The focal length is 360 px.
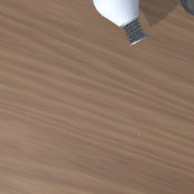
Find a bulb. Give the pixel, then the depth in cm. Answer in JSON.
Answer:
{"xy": [120, 3], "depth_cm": 25.6}

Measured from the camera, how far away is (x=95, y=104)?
0.308 meters

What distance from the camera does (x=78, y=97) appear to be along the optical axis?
12.16 inches

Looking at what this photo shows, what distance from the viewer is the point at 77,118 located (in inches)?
12.31

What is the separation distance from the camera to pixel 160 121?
30.3cm

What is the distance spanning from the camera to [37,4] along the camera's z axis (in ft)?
0.979

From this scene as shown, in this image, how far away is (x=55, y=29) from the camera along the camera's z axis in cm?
30.0
